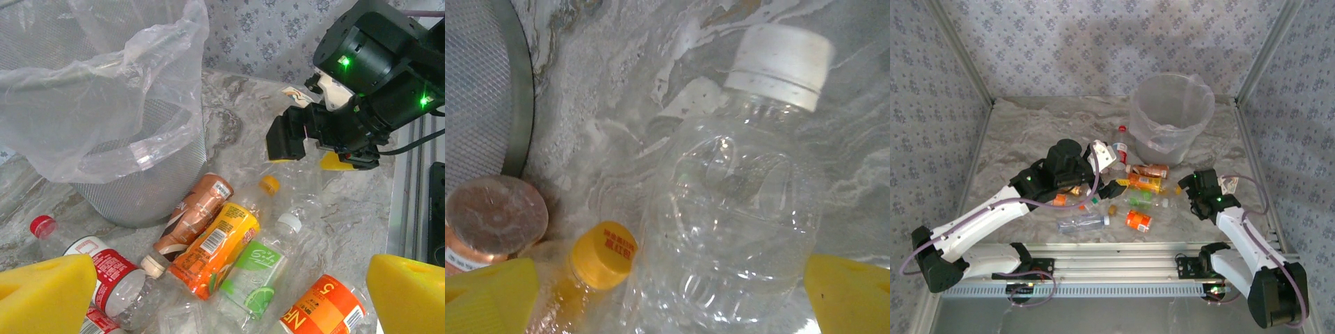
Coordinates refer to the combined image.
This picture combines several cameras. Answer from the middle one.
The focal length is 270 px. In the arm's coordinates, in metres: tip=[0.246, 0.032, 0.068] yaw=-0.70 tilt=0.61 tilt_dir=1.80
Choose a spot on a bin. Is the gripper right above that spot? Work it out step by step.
Bin: at (476, 91)
Spot straight below the gripper: (715, 231)
Error right in the image ≈ -0.133 m
Error up in the image ≈ 0.076 m
Image right, in the arm's axes = (cos(yaw), sin(yaw)) = (cos(-0.70), sin(-0.70)) = (0.765, -0.644)
Image up, in the arm's axes = (-sin(yaw), cos(yaw)) = (0.644, 0.765)
Move = error right · image right + error up · image up = -0.133 · (0.765, -0.644) + 0.076 · (0.644, 0.765) = (-0.053, 0.144) m
Goal = tip + move = (0.246, 0.032) + (-0.053, 0.144) = (0.193, 0.176) m
Distance to move = √((-0.053)² + 0.144²) = 0.153 m
Lined up (within 0.02 m)? 0.153 ≥ 0.02, so no
